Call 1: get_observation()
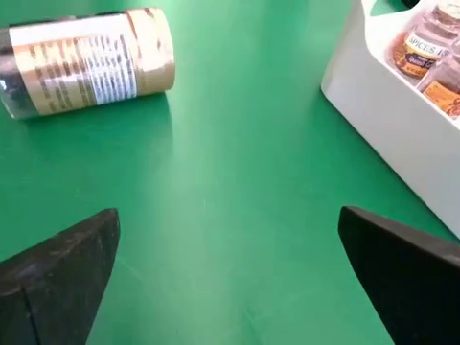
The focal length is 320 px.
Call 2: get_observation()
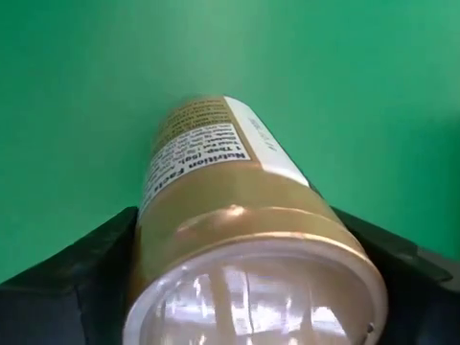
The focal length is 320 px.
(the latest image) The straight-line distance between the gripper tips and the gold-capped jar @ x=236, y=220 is 4.5 cm.
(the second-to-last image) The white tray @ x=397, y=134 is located 16.5 cm from the end effector's fingertips.
